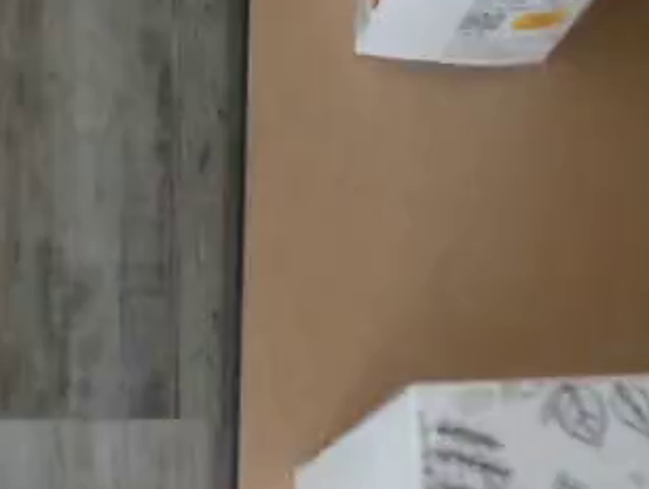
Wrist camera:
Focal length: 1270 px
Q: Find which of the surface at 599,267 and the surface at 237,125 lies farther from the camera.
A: The surface at 237,125.
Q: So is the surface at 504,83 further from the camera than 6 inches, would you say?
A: Yes.
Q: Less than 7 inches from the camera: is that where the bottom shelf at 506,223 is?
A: No.
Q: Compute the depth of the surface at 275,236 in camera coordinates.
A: ~14.6 inches.
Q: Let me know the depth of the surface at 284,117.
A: ~15.0 inches.
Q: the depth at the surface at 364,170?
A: ~14.9 inches.
